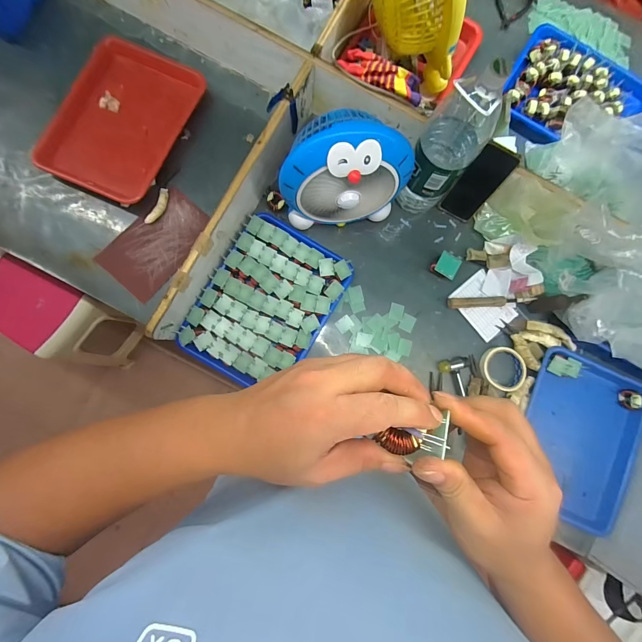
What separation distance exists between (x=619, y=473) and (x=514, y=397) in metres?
0.28

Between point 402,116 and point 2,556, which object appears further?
point 402,116

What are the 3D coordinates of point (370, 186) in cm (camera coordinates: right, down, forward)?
(8.8, -24.1, 57.9)

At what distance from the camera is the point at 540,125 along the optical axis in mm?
746

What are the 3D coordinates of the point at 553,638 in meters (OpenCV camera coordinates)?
(0.157, 0.215, 0.219)

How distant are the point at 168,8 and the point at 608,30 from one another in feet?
3.43

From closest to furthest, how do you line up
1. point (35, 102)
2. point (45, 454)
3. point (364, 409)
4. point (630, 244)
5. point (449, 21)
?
1. point (364, 409)
2. point (45, 454)
3. point (630, 244)
4. point (449, 21)
5. point (35, 102)

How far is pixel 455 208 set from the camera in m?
0.90

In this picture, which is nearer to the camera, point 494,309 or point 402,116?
point 402,116

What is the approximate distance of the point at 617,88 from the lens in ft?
2.48

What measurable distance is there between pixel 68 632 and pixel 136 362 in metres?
1.41

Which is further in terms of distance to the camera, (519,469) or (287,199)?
(287,199)

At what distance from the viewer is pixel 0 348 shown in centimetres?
140.7

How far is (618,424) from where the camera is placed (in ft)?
2.34

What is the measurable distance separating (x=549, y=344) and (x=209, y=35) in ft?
3.27

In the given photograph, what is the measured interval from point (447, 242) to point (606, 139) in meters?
0.32

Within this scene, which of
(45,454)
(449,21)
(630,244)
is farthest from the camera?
(449,21)

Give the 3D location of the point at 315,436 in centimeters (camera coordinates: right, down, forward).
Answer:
(-0.3, 6.9, 19.3)

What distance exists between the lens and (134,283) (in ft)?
2.28

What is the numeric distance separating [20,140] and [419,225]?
91.4 cm

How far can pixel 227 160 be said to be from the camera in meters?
0.76

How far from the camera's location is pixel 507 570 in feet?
0.72

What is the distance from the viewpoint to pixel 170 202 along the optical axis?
70.8cm
